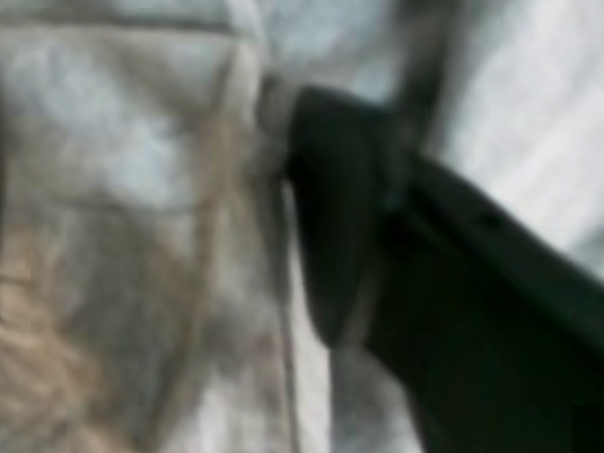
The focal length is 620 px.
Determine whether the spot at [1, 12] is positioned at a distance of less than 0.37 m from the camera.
yes
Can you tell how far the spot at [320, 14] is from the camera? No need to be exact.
0.15 m
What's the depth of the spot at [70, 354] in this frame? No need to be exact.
0.16 m
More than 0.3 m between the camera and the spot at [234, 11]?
no
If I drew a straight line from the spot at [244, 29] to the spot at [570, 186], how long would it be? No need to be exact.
0.08 m
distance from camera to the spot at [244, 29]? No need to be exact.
0.15 m
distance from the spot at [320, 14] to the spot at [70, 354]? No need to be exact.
0.11 m
